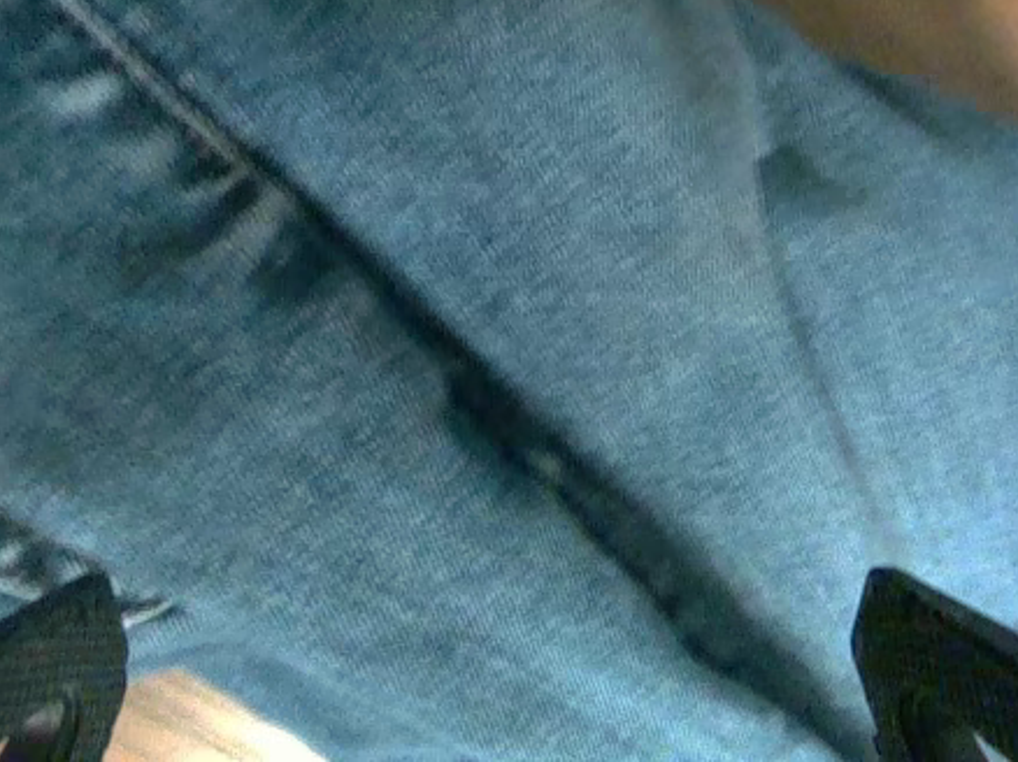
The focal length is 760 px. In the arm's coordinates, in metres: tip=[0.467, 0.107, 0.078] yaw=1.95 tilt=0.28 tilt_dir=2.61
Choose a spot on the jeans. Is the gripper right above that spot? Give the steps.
Jeans: pixel (366, 275)
Where the gripper would land: (415, 404)
Offset right in the image ≈ -0.010 m
Offset up in the image ≈ 0.027 m
Image right, in the arm's axes = (cos(yaw), sin(yaw)) = (cos(1.95), sin(1.95)) = (-0.370, 0.929)
Image up, in the arm's axes = (-sin(yaw), cos(yaw)) = (-0.929, -0.370)
Move = offset right × image right + offset up × image up = -0.010 × (-0.370, 0.929) + 0.027 × (-0.929, -0.370) = (-0.021, -0.019) m
New position = tip + move = (0.467, 0.107) + (-0.021, -0.019) = (0.446, 0.088) m
Length of the move = √((-0.021)² + (-0.019)²) = 0.028 m
Lined up (within 0.02 m)? 0.028 ≥ 0.02, so no
